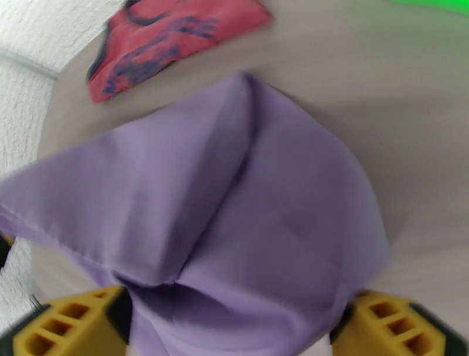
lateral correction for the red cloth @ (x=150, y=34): left by 0.120 metres
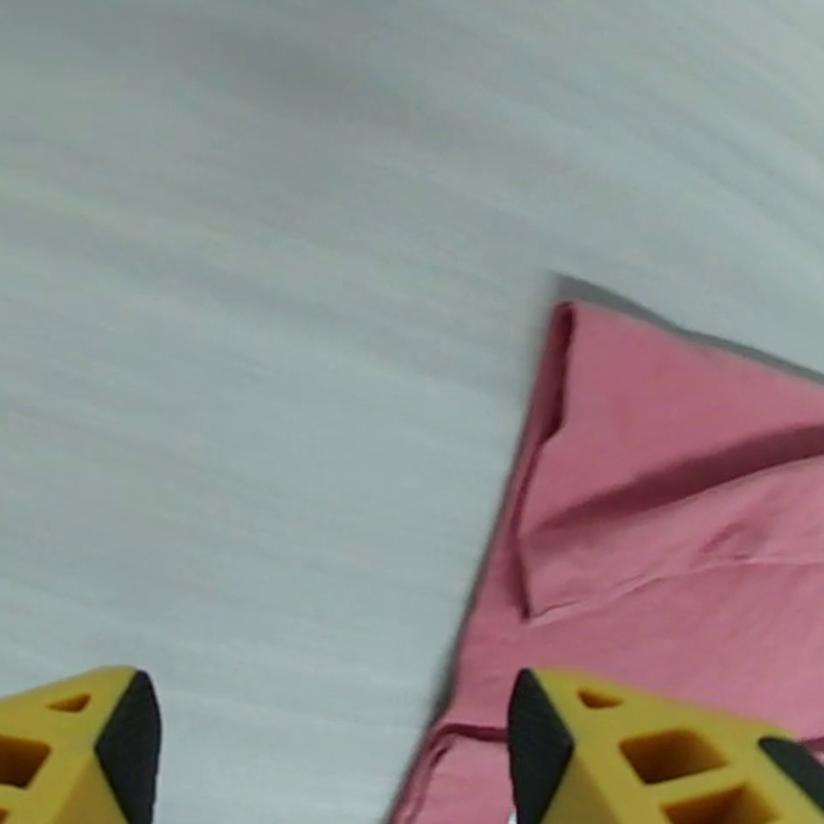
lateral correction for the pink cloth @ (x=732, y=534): right by 0.190 metres
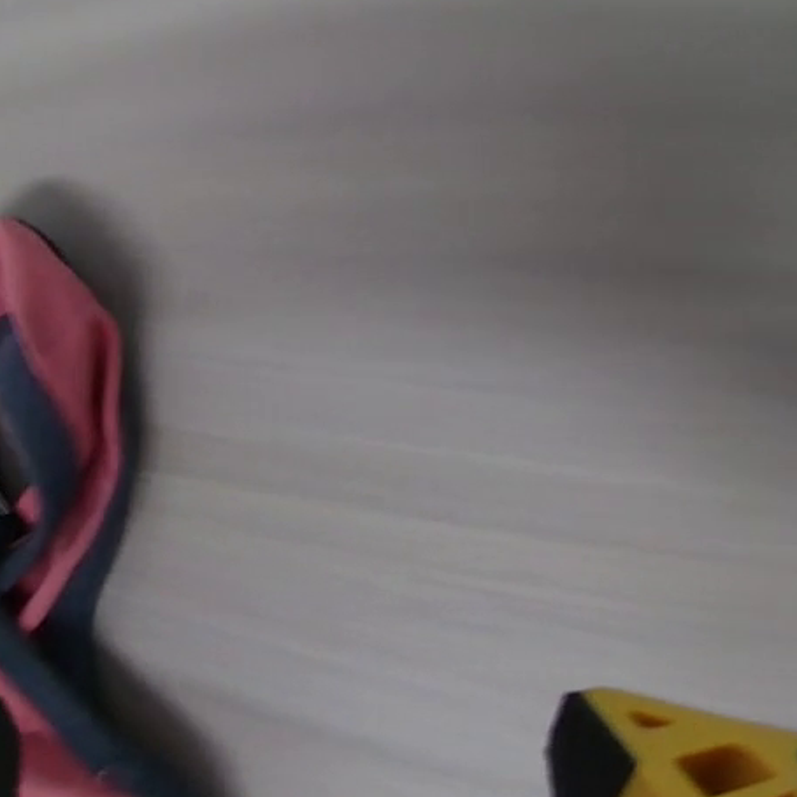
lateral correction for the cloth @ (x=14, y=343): left by 0.086 metres
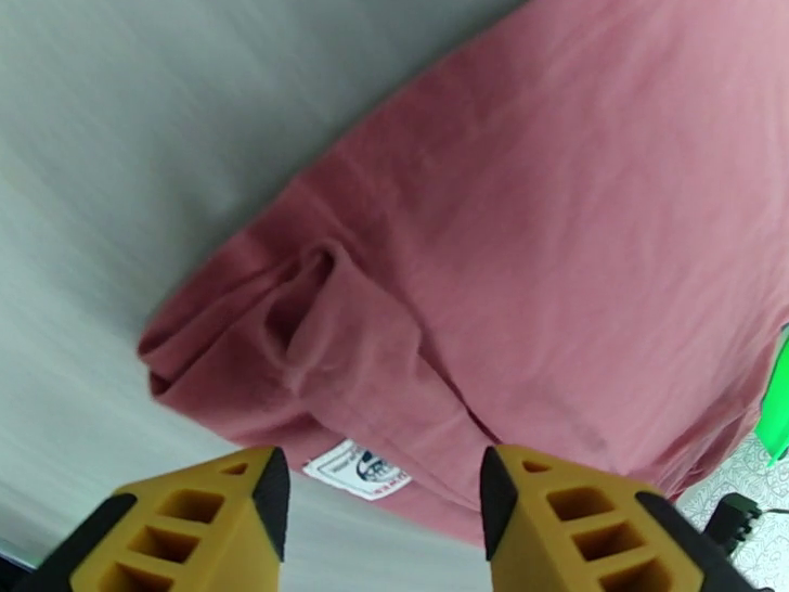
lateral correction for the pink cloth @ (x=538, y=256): right by 0.049 metres
